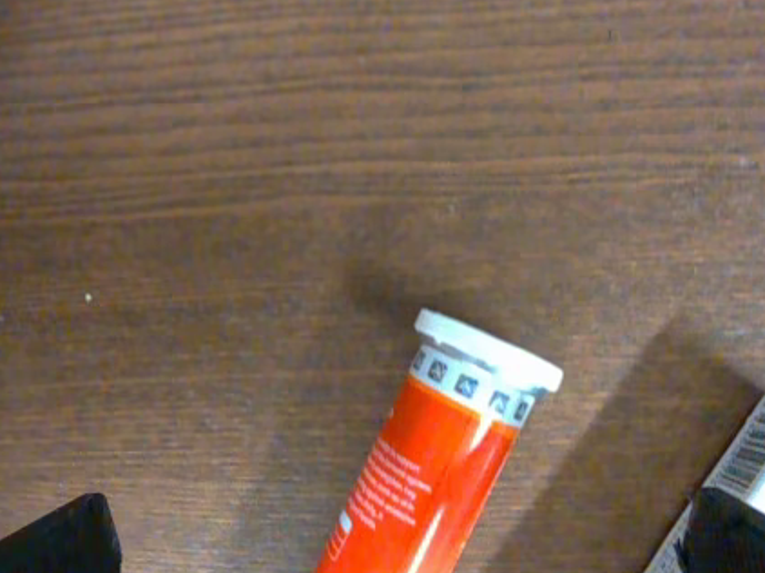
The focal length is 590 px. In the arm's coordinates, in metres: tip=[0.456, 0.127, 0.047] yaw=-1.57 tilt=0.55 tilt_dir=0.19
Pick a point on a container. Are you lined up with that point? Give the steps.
Container: at (479, 379)
Where the gripper would land: (415, 489)
Error right in the picture ~ 0.013 m
Error up in the picture ~ 0.023 m
Picture right, in the arm's axes = (cos(yaw), sin(yaw)) = (cos(-1.57), sin(-1.57)) = (0.001, -1.000)
Picture up, in the arm's axes = (-sin(yaw), cos(yaw)) = (1.000, 0.001)
Move = error right * picture right + error up * picture up = 0.013 * (0.001, -1.000) + 0.023 * (1.000, 0.001) = (0.023, -0.013) m
Target = tip + move = (0.456, 0.127) + (0.023, -0.013) = (0.479, 0.114) m
Length of the move = sqrt(0.023**2 + (-0.013)**2) = 0.026 m
Lined up (within 0.02 m)? 0.026 >= 0.02, so no
